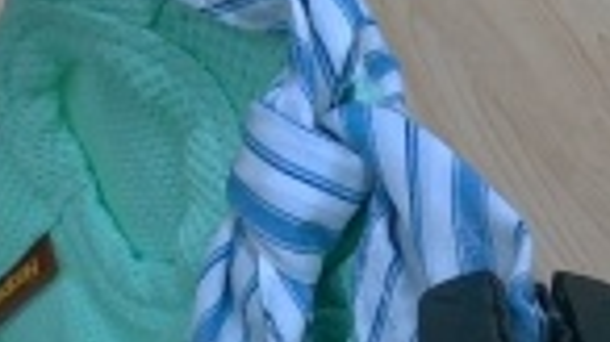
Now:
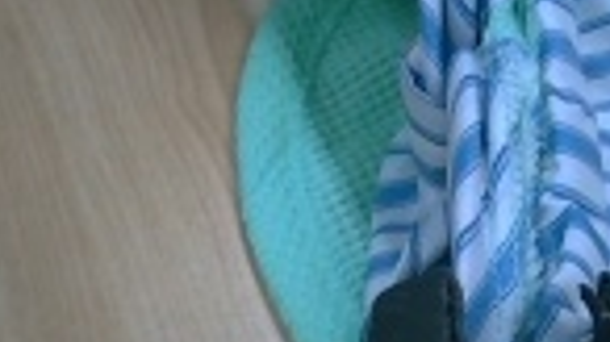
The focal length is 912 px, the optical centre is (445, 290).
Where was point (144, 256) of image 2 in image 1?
out of view
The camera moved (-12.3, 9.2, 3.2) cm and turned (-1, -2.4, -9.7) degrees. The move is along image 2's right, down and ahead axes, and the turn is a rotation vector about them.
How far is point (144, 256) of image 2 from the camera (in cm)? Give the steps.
Match in image 1: out of view, so can't triangulate
Depth ≈ 15.7 cm
